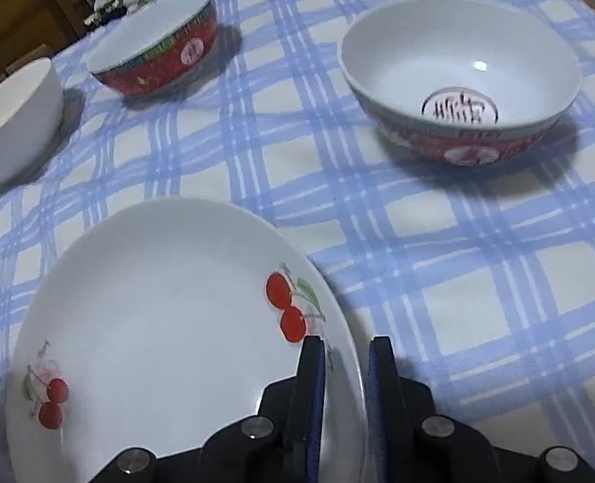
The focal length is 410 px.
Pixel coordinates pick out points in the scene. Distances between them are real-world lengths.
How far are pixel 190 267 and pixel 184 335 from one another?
0.101ft

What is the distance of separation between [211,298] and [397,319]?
0.260ft

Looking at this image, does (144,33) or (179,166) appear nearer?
(179,166)

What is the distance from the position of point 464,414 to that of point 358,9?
28.4cm

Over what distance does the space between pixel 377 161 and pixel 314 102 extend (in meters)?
0.060

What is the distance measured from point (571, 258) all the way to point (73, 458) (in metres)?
0.251

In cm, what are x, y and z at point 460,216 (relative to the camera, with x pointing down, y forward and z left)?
(-1.1, 16.8, -7.1)

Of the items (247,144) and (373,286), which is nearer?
(373,286)

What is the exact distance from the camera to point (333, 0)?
0.291 metres

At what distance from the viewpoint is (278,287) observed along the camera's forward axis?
0.157 metres

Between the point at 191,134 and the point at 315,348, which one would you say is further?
the point at 191,134

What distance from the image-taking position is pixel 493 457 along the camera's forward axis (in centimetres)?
6.2

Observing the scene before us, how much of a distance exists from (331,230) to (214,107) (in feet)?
0.416

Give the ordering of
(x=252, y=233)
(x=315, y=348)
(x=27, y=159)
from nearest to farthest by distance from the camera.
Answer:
(x=315, y=348) < (x=252, y=233) < (x=27, y=159)

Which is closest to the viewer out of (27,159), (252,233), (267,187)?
(252,233)

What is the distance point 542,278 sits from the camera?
0.140 m

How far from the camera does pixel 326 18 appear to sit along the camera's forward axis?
27.6 centimetres

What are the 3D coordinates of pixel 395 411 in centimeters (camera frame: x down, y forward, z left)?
(3.7, 8.1, -2.1)

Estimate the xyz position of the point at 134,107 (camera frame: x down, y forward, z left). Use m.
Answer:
(-0.103, 0.287, 0.129)

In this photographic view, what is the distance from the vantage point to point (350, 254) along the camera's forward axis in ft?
0.561

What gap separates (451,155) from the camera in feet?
0.509

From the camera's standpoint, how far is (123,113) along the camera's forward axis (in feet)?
0.941

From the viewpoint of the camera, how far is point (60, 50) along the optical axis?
3.914ft
